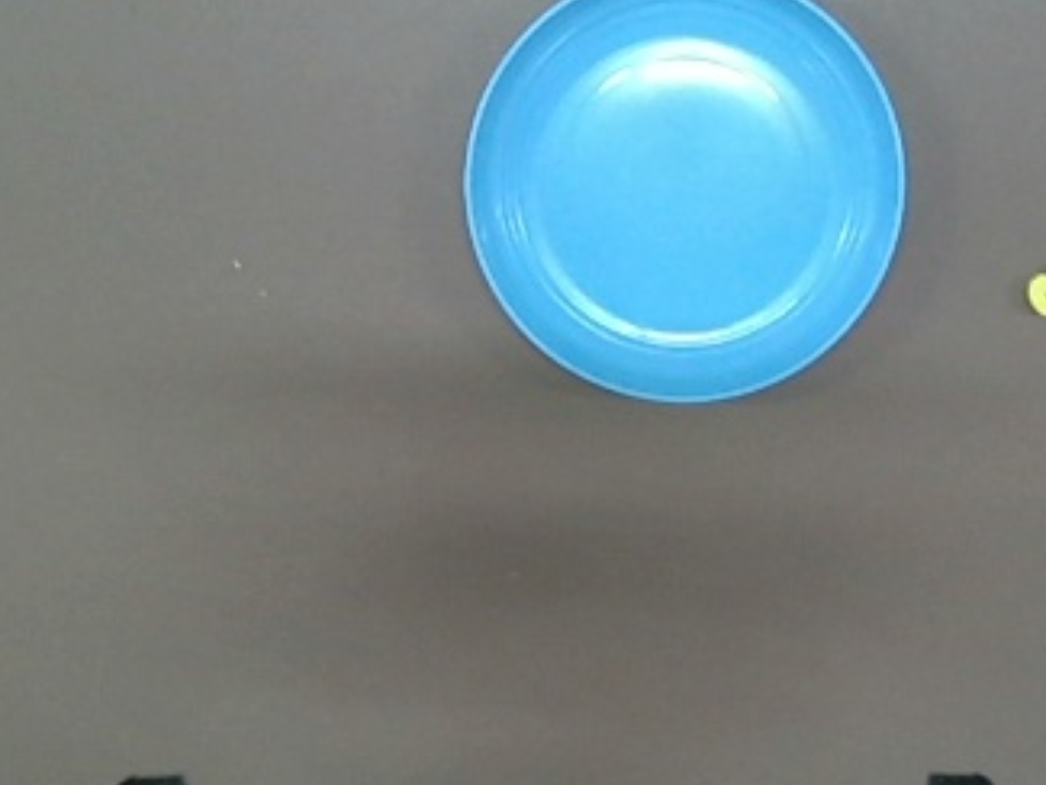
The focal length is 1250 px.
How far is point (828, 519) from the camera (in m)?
0.616
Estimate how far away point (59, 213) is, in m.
0.588
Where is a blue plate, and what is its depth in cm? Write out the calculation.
Location: (683, 156)
Edge pixels: (468, 183), (902, 183)
Size in the image = 902 - 468 = 434 px
Physical size ≈ 19.6 cm
Depth = focal length × physical size / size in the image = 1250 × 19.6 / 434 = 56.5 cm
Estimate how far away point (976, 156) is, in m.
0.582
